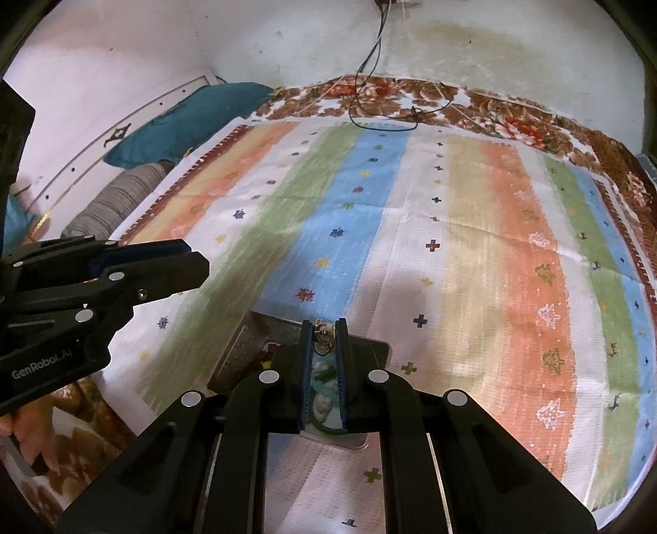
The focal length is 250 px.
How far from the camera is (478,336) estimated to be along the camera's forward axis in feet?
0.786

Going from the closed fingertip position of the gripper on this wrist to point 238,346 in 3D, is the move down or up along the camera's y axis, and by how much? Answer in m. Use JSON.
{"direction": "down", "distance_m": 0.038}

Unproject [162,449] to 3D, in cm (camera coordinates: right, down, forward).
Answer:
(-4.4, 4.8, 4.3)

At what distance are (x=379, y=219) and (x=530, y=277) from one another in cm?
24.8

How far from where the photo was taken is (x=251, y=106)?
2.679 ft

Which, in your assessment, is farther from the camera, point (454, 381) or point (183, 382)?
point (183, 382)

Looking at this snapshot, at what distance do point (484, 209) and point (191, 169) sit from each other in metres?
0.753

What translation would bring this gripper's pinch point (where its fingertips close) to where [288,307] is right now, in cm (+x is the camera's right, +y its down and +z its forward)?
(-4.9, 1.0, 17.5)

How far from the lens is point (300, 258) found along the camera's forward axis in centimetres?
35.2

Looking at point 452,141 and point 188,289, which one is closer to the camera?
point 188,289

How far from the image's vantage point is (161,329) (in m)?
0.298

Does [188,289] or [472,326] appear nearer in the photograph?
[188,289]

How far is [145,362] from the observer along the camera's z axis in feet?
0.871

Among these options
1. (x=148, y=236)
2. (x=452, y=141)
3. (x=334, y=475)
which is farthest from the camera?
(x=452, y=141)

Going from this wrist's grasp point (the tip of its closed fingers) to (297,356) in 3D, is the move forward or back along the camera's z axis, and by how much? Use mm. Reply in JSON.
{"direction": "back", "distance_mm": 39}

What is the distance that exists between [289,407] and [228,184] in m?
0.551

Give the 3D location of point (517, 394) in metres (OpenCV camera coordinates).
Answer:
(0.202, 0.134, 0.187)

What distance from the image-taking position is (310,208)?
1.378ft

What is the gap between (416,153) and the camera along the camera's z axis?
1.625 ft

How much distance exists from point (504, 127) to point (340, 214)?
644 mm

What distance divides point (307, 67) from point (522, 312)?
3.661 feet

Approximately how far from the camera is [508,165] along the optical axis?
1.453 ft

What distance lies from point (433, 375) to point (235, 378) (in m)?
0.196

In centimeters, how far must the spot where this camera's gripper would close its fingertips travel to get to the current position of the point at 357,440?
14.0

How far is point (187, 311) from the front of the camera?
312mm

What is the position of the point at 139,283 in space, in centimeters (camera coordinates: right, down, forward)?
(-7.5, 0.6, 8.0)

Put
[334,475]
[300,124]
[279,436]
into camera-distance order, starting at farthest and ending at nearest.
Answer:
[300,124] → [279,436] → [334,475]
